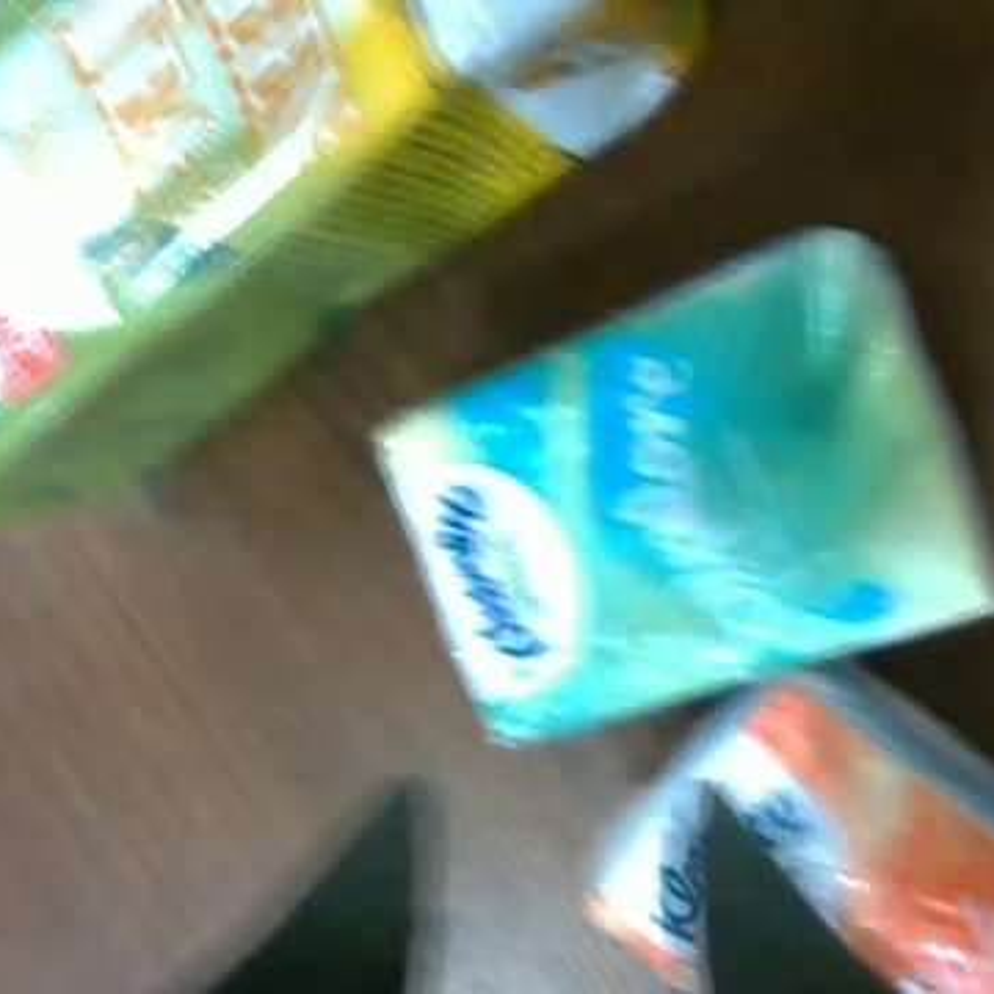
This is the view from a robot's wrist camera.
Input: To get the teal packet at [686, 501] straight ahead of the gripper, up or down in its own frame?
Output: Up
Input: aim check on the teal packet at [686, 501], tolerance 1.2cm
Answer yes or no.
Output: No
